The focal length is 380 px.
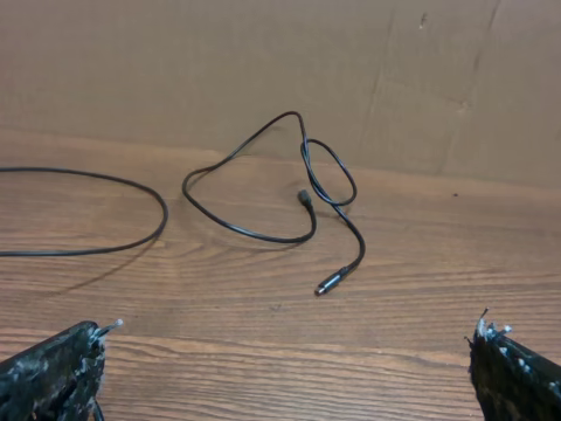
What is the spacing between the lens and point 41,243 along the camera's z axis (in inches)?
14.64

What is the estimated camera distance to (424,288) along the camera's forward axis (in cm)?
37.9

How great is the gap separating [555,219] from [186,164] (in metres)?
0.55

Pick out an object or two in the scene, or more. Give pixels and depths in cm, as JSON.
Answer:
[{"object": "brown cardboard wall", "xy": [268, 70], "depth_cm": 55.9}]

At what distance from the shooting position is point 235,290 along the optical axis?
347mm

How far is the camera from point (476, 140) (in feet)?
2.01

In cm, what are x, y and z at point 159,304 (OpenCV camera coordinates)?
(-10.1, 7.9, 32.2)

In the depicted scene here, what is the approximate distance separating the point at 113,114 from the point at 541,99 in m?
0.67

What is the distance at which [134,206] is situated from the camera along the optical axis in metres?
0.45

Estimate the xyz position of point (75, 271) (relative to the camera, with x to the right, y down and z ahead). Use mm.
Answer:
(-183, 55, 344)

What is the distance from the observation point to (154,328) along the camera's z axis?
30.1cm

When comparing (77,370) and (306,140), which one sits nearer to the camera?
(77,370)

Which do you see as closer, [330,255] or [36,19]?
[330,255]

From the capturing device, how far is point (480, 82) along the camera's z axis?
568 mm

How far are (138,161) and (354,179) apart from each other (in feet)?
1.05

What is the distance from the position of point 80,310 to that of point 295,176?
13.44 inches

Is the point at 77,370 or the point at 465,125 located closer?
the point at 77,370

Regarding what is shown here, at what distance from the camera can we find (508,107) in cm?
58.7
